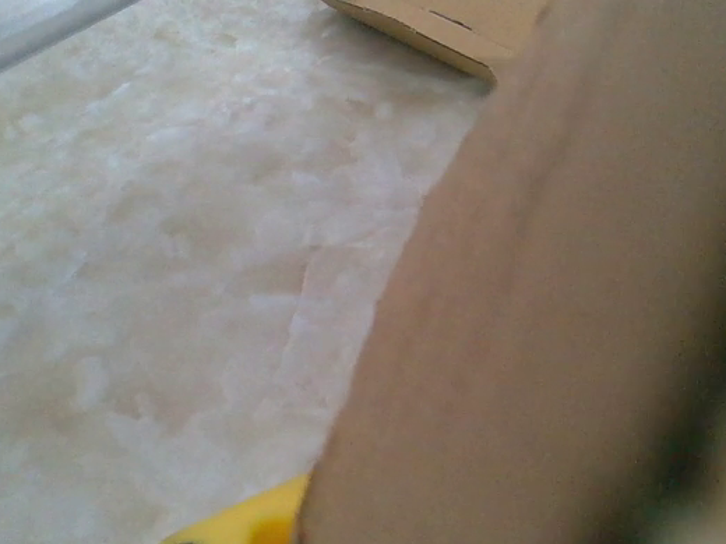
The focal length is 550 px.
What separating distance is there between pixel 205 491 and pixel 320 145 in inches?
8.25

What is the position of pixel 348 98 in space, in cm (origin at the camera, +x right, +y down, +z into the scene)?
(-1.0, -11.6, 36.9)

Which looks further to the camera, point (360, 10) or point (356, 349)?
point (360, 10)

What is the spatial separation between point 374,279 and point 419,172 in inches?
3.30

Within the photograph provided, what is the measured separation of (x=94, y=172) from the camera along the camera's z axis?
12.54 inches

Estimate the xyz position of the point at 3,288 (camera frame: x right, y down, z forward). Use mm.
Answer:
(-178, 8, 272)

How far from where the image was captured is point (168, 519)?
0.216 m

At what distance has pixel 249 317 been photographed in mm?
271

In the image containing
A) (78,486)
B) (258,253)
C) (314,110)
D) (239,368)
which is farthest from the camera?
(314,110)

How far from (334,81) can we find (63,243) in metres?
0.200

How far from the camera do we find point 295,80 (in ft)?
1.235

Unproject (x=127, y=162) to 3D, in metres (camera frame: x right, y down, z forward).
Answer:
(-0.138, -0.064, 0.324)

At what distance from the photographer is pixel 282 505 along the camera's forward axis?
74 mm

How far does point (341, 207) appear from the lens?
1.032 feet

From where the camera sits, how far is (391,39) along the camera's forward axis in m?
0.410

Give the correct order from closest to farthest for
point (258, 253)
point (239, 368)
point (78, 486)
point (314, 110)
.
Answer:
point (78, 486) → point (239, 368) → point (258, 253) → point (314, 110)

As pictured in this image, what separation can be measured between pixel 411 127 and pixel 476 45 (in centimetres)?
6.5

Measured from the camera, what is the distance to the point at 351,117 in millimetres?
358

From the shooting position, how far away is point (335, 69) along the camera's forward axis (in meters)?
0.386

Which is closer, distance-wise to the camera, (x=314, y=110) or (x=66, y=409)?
(x=66, y=409)

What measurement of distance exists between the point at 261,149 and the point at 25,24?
212mm

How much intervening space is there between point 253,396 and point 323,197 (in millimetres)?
125

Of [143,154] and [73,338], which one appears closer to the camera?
[73,338]
